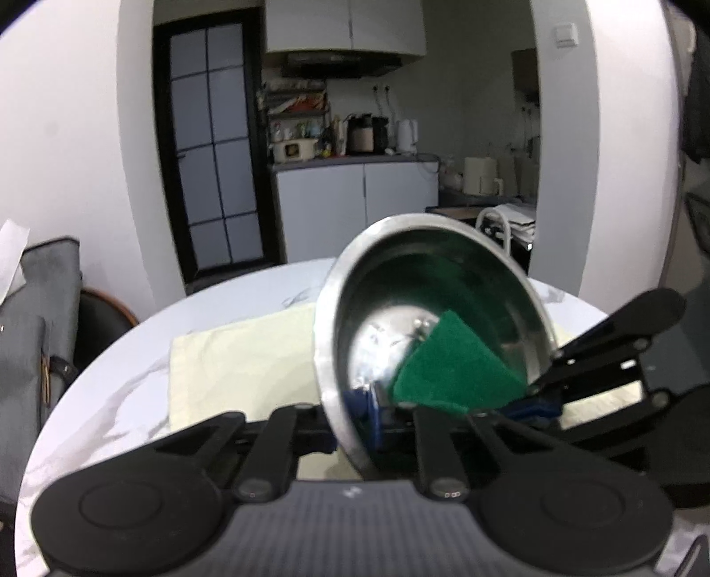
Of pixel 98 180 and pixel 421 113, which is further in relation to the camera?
pixel 421 113

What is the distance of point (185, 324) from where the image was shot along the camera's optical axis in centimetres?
32.4

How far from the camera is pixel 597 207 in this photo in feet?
2.53

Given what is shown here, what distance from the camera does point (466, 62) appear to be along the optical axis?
187.5cm

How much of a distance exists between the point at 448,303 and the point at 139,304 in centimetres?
55.2

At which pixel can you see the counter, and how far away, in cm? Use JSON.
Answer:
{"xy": [133, 377], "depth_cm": 24.7}

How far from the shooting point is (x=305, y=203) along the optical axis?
168.3 cm

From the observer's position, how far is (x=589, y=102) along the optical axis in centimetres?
64.2

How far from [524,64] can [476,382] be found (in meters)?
2.38

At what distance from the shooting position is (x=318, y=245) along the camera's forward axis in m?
1.82

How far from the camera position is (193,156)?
1773 millimetres

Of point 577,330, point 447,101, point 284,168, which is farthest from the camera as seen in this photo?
point 447,101

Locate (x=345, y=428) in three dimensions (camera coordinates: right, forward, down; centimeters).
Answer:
(-0.2, 10.5, 3.8)

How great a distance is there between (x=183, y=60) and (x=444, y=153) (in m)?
1.99

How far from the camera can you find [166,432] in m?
0.20

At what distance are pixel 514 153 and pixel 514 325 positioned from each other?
219.4 cm

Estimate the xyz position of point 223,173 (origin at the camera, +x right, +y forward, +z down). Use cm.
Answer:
(-83.4, 190.0, -93.0)

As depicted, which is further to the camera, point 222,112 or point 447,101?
point 447,101
